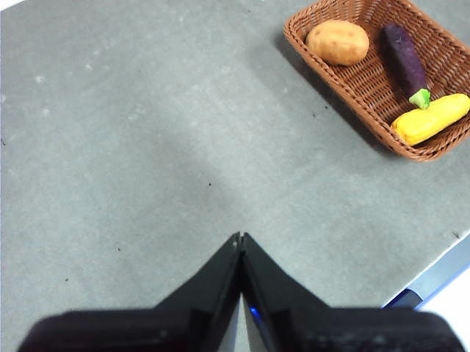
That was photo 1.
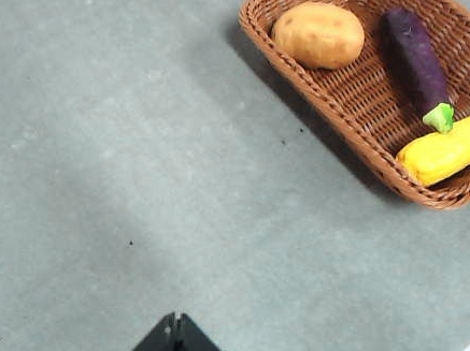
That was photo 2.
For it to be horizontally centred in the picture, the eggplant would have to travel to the left.
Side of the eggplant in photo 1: right.
